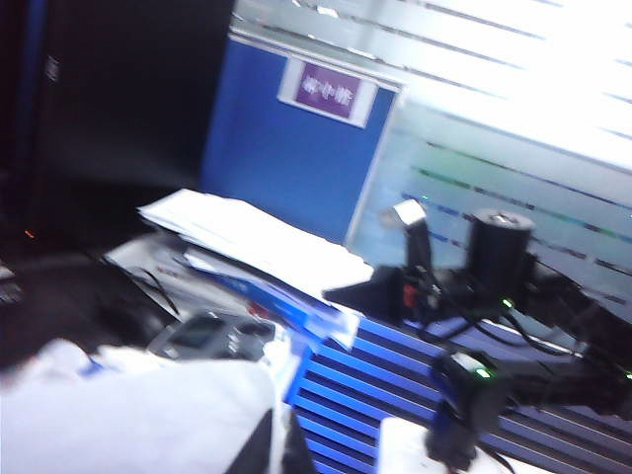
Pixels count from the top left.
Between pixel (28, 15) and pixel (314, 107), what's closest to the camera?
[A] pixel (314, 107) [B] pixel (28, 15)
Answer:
B
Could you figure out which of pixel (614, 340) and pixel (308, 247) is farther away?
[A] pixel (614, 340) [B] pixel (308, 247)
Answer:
B
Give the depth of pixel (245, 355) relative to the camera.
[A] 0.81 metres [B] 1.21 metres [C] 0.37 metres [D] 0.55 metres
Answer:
D
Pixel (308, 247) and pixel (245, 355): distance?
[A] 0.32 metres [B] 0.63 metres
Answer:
A
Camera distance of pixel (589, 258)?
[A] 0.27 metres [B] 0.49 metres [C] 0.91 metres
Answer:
C
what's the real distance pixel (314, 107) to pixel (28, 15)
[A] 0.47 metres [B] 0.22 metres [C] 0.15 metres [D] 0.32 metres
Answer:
A
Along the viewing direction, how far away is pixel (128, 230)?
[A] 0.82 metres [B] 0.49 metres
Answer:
A
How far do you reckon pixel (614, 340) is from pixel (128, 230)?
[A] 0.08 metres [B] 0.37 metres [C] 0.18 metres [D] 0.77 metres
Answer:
D
